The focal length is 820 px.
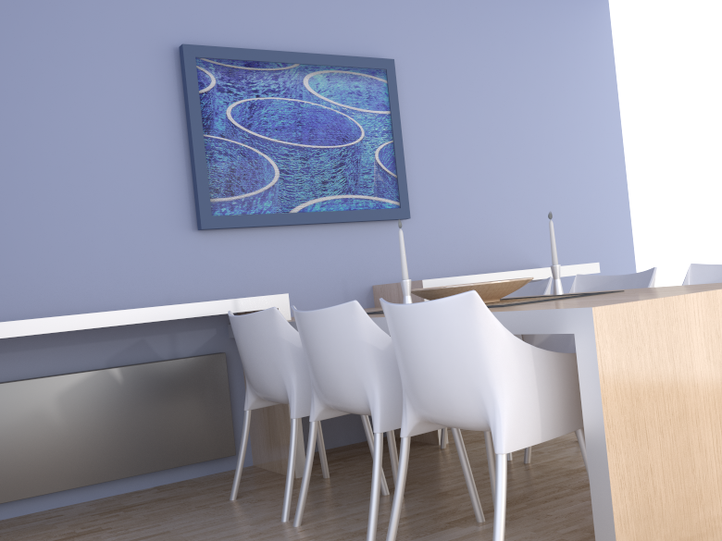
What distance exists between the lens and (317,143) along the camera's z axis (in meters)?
4.34

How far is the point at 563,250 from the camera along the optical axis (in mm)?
5357

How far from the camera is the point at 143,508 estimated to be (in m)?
3.41

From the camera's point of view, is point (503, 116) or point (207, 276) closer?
point (207, 276)

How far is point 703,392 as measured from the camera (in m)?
2.31

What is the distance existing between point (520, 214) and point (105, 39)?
8.77ft

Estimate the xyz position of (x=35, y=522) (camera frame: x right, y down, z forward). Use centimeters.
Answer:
(-135, 105, 335)

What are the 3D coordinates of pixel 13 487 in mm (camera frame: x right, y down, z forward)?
(-1467, 918, 3403)

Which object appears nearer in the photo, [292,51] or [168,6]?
[168,6]

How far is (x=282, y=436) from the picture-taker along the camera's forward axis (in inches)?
149

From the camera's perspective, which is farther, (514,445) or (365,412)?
(365,412)

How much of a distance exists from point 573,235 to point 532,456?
2.13 metres

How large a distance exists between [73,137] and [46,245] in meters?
0.51

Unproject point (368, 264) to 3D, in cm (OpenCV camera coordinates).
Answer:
(4, -3, 454)

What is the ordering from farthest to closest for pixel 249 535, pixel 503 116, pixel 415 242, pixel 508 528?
pixel 503 116
pixel 415 242
pixel 249 535
pixel 508 528

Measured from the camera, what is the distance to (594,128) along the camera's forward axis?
5.60 metres

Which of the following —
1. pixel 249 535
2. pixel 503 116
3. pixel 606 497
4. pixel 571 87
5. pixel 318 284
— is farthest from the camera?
pixel 571 87

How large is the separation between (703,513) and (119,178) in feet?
9.26

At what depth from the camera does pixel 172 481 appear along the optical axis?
3.85 meters

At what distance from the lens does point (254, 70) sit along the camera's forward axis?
4177 millimetres

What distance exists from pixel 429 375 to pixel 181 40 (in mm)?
2528

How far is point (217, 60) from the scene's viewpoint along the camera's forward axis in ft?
13.4

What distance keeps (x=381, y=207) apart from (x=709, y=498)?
8.51ft
